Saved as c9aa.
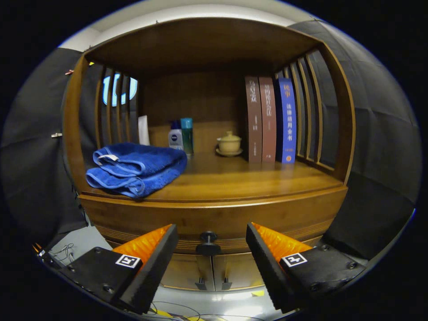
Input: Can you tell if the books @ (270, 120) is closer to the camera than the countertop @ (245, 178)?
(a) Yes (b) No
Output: b
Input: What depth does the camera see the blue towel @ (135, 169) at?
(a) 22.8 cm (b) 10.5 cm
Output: a
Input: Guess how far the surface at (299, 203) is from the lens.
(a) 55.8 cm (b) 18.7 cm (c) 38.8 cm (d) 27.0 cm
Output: b
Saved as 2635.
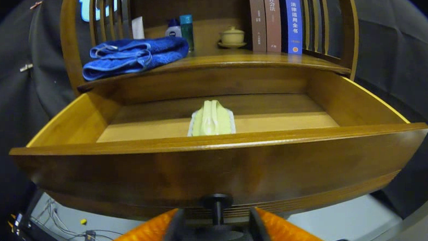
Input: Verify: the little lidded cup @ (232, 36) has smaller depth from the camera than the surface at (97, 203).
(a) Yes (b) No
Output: b
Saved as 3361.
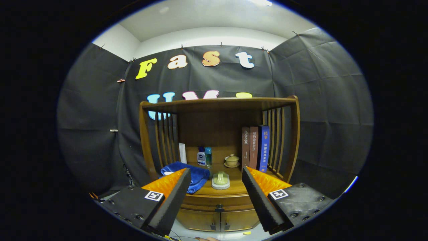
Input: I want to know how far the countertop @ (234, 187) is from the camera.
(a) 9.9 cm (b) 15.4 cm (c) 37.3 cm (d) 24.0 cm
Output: c
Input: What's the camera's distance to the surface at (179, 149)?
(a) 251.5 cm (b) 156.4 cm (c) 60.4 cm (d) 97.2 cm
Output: c
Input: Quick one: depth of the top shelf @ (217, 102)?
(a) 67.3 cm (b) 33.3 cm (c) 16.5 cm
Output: b
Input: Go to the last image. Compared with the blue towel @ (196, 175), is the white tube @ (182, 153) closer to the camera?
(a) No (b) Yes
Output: a
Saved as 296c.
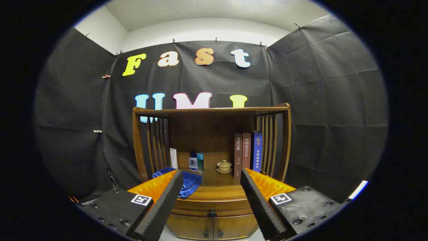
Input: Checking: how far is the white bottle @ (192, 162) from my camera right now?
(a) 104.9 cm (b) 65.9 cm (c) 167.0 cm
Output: b
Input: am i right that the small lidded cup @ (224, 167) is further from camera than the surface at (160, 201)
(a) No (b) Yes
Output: b
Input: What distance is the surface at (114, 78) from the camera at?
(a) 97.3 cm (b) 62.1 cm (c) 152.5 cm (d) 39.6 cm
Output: a
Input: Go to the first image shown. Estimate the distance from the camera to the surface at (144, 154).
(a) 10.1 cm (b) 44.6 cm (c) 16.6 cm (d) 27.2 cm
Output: d
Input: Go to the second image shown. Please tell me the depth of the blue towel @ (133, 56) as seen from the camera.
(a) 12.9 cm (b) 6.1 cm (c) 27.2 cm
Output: c
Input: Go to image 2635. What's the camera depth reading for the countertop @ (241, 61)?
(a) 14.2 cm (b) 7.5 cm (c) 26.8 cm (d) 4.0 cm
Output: c
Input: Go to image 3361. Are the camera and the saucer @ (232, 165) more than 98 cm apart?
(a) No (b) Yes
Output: a
